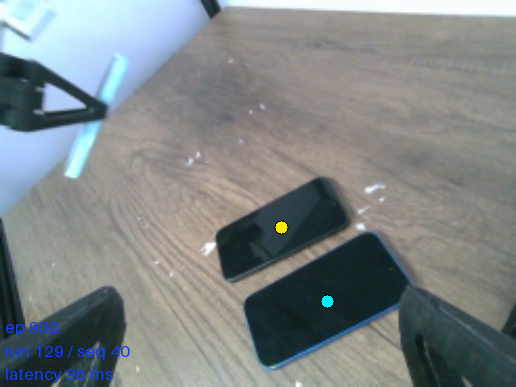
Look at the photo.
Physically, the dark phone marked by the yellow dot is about 14.8 cm in length.
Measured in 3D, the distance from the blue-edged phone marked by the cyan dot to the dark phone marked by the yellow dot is 9.3 cm.
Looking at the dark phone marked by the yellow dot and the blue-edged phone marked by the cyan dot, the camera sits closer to the blue-edged phone.
